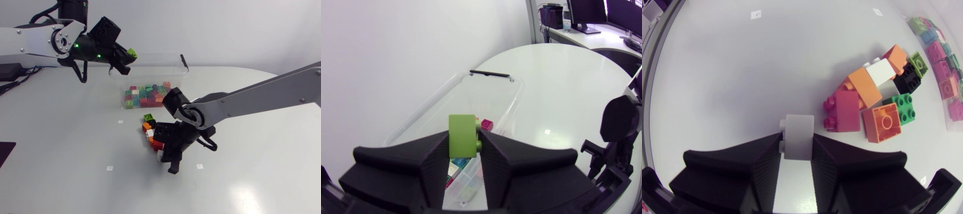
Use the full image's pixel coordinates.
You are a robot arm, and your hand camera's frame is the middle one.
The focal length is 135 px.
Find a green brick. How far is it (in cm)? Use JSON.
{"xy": [462, 135], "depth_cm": 9.2}
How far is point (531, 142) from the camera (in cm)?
32.2
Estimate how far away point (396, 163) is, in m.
0.037
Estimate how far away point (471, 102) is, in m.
0.394
